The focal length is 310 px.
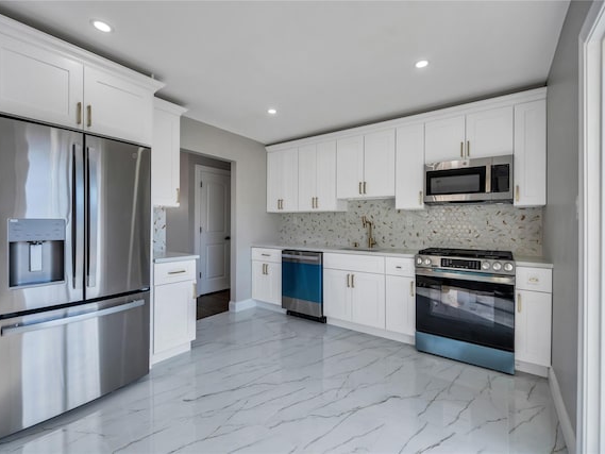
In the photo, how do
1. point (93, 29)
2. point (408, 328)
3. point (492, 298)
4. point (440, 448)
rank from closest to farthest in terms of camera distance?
1. point (440, 448)
2. point (93, 29)
3. point (492, 298)
4. point (408, 328)

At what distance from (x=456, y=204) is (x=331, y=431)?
2.43 meters

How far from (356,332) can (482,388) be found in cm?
142

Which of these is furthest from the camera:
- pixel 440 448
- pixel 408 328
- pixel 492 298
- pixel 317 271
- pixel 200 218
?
pixel 200 218

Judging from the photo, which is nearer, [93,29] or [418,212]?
[93,29]

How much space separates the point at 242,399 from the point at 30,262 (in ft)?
5.16

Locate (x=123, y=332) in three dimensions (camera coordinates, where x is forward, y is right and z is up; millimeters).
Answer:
(2259, -1303, -769)

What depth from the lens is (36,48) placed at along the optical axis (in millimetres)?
1889

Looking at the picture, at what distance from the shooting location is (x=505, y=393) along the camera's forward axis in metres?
2.21

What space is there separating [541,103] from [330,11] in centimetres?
205

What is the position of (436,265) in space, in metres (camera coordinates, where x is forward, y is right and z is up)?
(2.83, 1.25, -0.36)

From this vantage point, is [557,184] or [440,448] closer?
[440,448]

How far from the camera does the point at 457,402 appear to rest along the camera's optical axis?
2096 millimetres

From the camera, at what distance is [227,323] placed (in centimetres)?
376

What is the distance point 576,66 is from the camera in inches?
60.6

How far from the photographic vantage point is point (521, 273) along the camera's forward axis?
247 centimetres

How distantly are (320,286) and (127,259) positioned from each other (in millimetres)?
2145

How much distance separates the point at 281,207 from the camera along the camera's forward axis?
4.53 m

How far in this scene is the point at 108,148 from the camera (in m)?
2.15

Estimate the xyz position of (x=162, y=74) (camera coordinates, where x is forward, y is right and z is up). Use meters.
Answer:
(2.62, -1.19, 1.29)

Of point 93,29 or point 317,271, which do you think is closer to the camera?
point 93,29

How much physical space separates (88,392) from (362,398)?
183cm

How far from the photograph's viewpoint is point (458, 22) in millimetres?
1885
